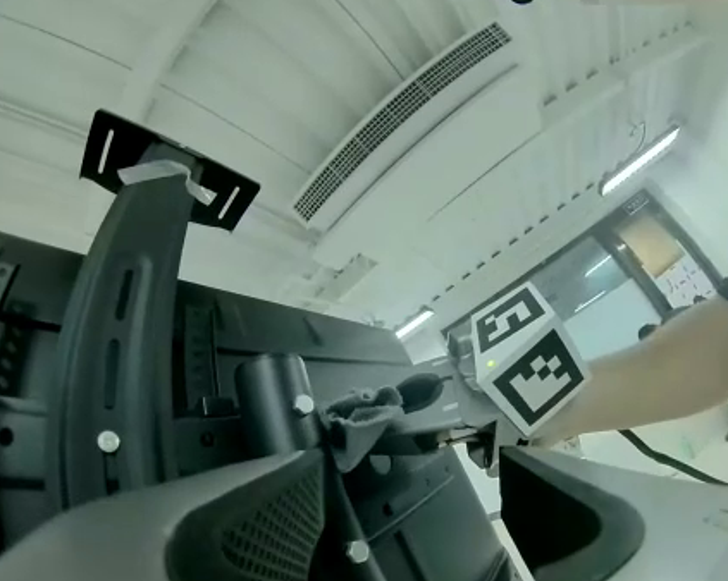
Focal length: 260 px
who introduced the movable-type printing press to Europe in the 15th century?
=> Johannes Gutenberg introduced it in Mainz, Germany, around 1450.
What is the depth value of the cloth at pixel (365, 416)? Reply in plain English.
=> Looks like 0.17 m.
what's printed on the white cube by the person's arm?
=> Black and white square fiducial markers
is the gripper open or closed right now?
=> Open
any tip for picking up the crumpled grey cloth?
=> Pinch a raised fold and lift slowly so it doesn't snag on the nearby hardware.
